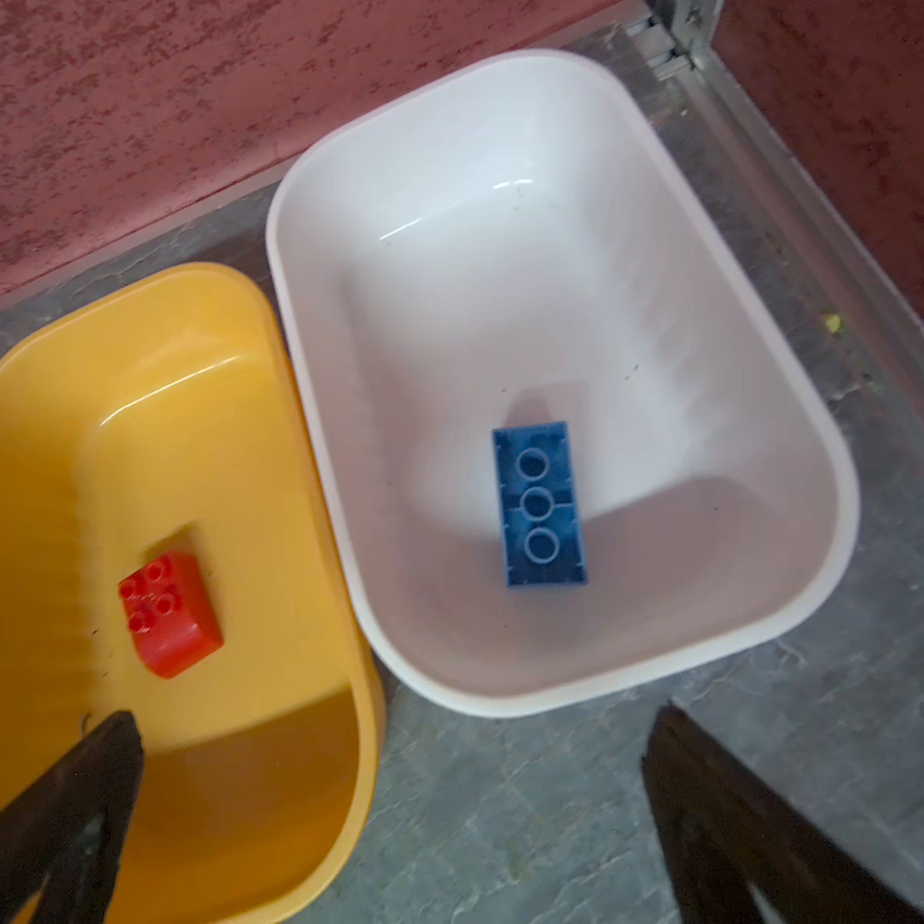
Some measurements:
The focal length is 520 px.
Pushing it toward the image centre, which direction does the orange-yellow tub near (135, 434) go: left or right?
=> right
Tapping the orange-yellow tub near (135, 434) on its left edge sends it which way, away from the centre or toward the centre of the image?
=> toward the centre
